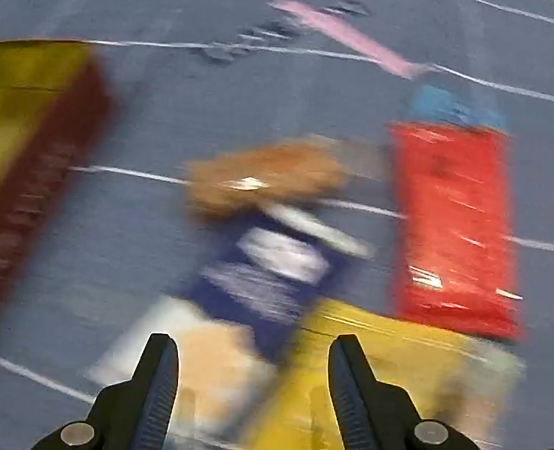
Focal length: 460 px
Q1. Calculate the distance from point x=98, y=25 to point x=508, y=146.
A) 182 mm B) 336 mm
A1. B

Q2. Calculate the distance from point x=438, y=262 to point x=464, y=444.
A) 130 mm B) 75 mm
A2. A

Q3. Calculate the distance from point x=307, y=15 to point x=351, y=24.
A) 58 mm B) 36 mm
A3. B

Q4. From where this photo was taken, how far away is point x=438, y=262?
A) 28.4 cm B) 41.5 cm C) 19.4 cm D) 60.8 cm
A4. C

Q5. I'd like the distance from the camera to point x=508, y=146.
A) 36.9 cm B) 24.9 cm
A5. B

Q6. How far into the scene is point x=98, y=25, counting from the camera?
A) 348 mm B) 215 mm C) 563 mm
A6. A

